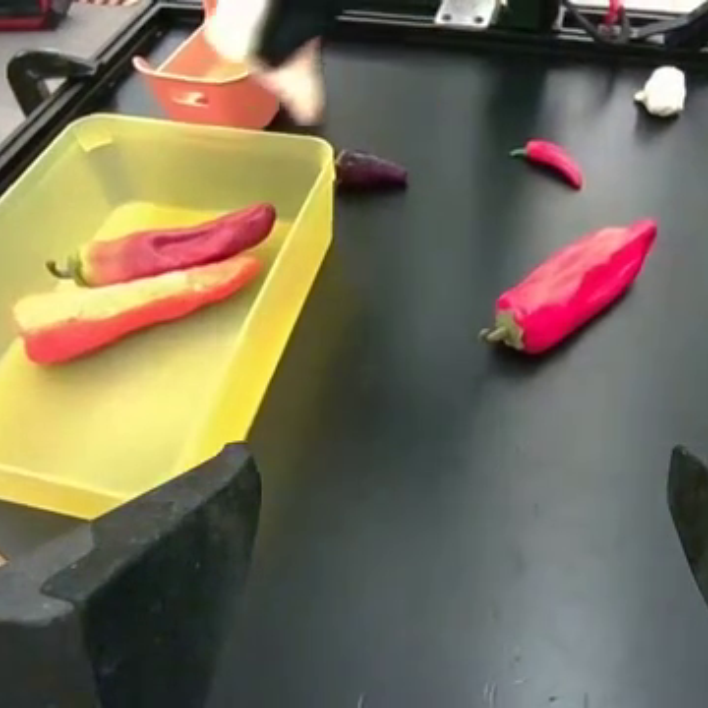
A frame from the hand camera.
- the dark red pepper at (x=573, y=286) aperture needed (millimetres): 43
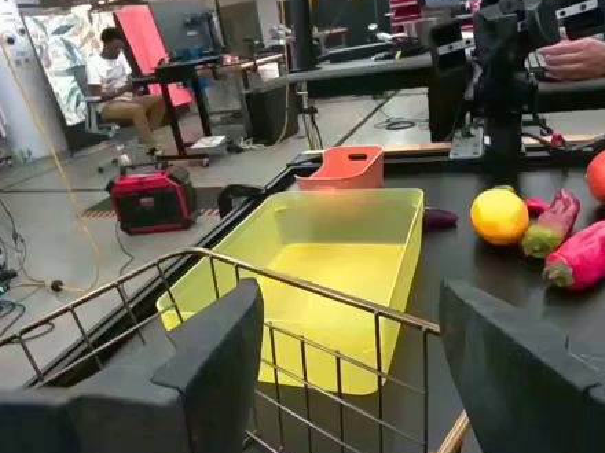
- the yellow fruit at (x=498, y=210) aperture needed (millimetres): 61
